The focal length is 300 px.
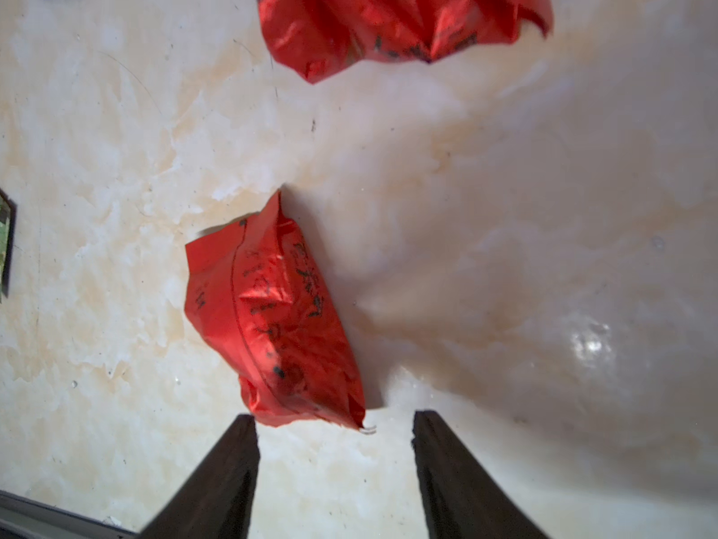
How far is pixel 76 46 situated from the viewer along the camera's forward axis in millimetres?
145

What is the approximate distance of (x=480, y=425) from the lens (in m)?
0.113

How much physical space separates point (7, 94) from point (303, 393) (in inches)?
10.25

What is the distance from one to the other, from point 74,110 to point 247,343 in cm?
17.2

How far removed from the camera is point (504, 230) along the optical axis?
10.0 centimetres

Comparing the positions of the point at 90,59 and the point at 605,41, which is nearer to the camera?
the point at 605,41

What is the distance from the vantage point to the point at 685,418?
95 millimetres

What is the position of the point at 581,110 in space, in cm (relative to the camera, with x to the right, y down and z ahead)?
(6.1, -4.1, 8.9)

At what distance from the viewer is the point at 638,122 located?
8.6 cm

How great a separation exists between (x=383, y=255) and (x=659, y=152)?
7.8 cm

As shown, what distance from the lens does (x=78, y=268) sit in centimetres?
17.6

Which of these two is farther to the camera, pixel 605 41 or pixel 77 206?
pixel 77 206

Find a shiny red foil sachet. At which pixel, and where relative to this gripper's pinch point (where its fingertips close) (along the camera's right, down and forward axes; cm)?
[272, 317], offset (-2.0, -3.5, 0.2)

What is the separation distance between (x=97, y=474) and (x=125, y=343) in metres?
0.121

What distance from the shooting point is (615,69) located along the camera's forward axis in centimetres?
8.6

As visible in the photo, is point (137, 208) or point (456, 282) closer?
point (456, 282)

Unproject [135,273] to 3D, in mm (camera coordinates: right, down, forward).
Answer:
(-126, 2, 159)

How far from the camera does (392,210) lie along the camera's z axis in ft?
0.359
